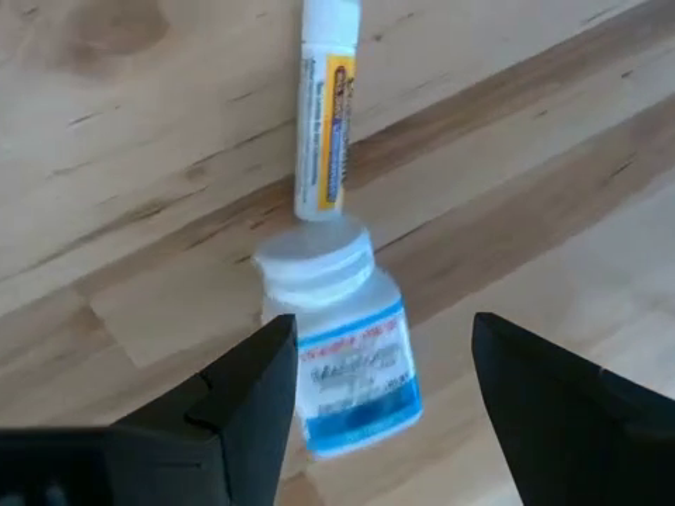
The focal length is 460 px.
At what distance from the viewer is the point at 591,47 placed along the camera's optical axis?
18.1 centimetres

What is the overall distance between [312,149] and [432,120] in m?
0.052

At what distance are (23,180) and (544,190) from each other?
0.199 meters

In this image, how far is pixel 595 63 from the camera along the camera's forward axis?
0.184 meters

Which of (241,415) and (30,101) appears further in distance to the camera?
(30,101)

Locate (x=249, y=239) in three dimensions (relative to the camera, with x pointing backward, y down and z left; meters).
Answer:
(-0.173, -0.005, 0.033)

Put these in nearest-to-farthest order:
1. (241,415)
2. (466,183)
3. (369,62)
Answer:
(241,415) → (369,62) → (466,183)

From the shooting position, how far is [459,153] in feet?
0.597

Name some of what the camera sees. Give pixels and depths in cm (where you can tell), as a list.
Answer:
- yellow band (322, 114)
- blue label (339, 350): 15.0 cm

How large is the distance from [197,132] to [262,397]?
109 mm

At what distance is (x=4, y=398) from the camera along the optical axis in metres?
0.171

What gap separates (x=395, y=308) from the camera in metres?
0.154

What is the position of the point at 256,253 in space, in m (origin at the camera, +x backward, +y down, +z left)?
(-0.161, 0.000, 0.028)

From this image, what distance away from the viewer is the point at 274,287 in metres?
0.152

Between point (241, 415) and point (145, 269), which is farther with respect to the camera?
point (145, 269)

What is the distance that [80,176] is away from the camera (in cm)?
15.1

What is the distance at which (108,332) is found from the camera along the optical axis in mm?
172

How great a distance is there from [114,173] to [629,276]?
0.241m
